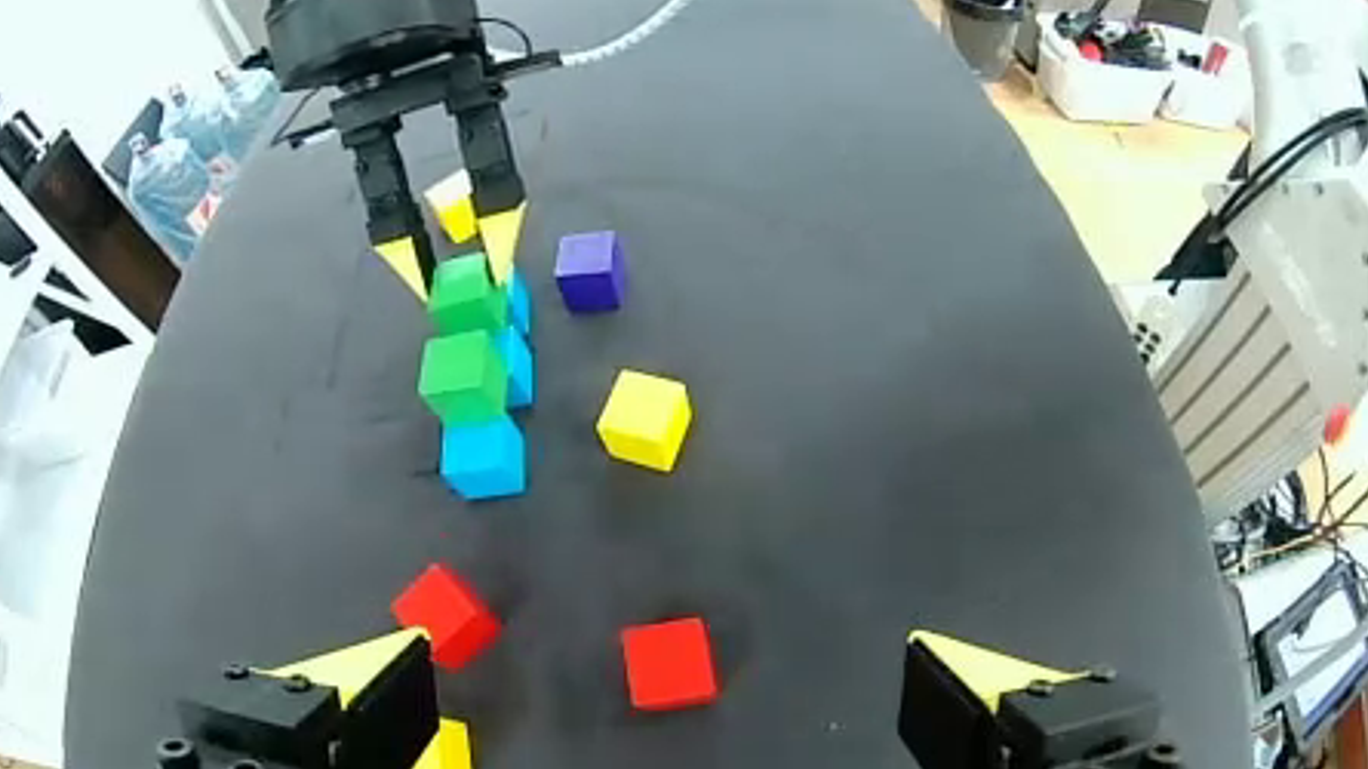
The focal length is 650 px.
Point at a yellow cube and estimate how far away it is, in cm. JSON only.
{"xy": [647, 419], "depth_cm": 27.7}
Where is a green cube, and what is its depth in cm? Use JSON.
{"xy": [462, 373], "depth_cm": 26.7}
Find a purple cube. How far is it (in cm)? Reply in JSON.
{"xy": [591, 253], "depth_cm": 33.2}
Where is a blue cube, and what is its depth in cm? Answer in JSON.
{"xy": [484, 459], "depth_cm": 27.9}
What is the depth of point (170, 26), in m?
1.77
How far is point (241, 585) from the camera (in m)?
0.29
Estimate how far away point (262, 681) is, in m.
0.07
